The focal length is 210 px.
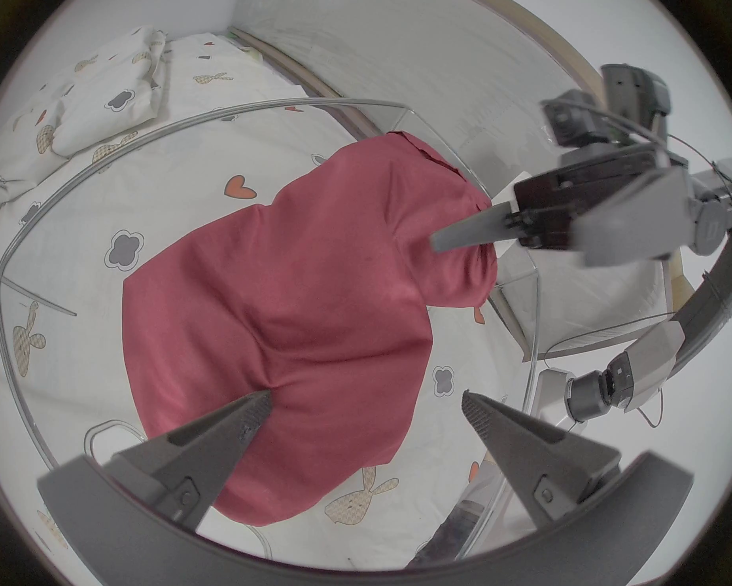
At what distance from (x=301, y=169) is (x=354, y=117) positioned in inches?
8.22

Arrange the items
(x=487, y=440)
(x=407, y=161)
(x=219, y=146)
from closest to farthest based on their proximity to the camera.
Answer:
(x=487, y=440) → (x=407, y=161) → (x=219, y=146)

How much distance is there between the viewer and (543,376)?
326mm

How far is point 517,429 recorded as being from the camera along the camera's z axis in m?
0.049

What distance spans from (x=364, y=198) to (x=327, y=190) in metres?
0.024

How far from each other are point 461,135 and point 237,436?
411 mm

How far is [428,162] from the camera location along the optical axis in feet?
0.453

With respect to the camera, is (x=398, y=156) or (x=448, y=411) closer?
(x=398, y=156)

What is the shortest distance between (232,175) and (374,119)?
286 millimetres

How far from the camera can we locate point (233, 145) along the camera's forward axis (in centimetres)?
21.8

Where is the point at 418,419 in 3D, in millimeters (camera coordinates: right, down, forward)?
(66, 157, 227)

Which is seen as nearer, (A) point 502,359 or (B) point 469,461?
(B) point 469,461

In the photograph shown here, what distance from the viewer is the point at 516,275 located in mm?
332

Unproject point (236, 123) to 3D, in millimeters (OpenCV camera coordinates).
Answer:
(-202, -268, 231)

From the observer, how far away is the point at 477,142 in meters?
0.247

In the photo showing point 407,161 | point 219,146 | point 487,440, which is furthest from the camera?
point 219,146

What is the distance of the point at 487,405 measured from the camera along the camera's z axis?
0.227ft

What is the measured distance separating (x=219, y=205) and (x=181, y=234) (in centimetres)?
5.3

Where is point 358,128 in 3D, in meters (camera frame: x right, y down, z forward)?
(-0.013, -0.332, 0.348)

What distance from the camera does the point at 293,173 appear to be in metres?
0.251

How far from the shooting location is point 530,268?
0.307m

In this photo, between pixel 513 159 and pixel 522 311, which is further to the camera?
pixel 522 311

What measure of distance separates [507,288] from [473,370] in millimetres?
180
